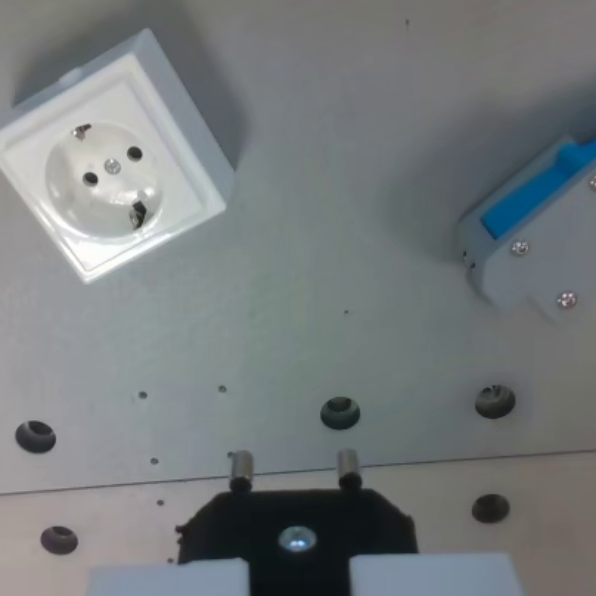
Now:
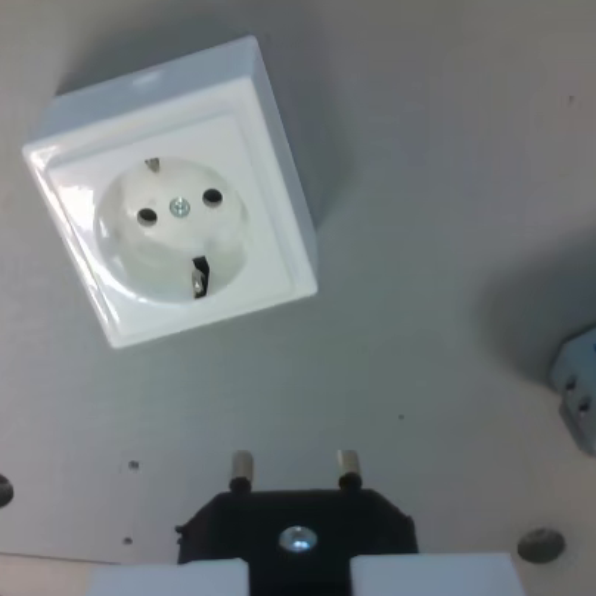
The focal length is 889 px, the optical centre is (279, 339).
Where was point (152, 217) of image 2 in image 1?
[94, 178]
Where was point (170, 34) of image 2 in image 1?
[84, 40]
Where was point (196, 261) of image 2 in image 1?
[135, 206]
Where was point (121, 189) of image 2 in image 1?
[66, 161]
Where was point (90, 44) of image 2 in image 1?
[28, 62]
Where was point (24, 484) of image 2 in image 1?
[63, 428]
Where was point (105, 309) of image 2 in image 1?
[70, 251]
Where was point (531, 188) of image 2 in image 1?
[395, 98]
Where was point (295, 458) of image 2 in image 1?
[270, 363]
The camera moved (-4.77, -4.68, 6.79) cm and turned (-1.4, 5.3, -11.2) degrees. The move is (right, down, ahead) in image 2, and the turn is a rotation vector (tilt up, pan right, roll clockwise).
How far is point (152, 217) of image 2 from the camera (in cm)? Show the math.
In image 1: (94, 178)
Lens distortion: small
With the camera's turn undone = (94, 178) rotated by (1.4, -5.3, 11.2) degrees = (44, 110)
Shift in x = 44 - 152 = -108 px
Pixels from centre = 44 - 279 = -235 px
Depth = (focal length · move right - pixels from centre · move ahead) / shift = (889 · (-4.77) - (-235) · 6.79) / (-108) = (-4240.53 - (-1595.65)) / (-108) = -2644.88 / (-108) = 24.5 cm
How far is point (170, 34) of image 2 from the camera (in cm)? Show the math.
In image 1: (84, 40)
Lens distortion: small
With the camera's turn undone = (84, 40) rotated by (1.4, -5.3, 11.2) degrees = (61, -33)
Shift in x = 61 - 170 = -109 px
Pixels from centre = 61 - 279 = -218 px
Depth = (focal length · move right - pixels from centre · move ahead) / shift = (889 · (-4.77) - (-218) · 6.79) / (-109) = (-4240.53 - (-1480.22)) / (-109) = -2760.31 / (-109) = 25.3 cm
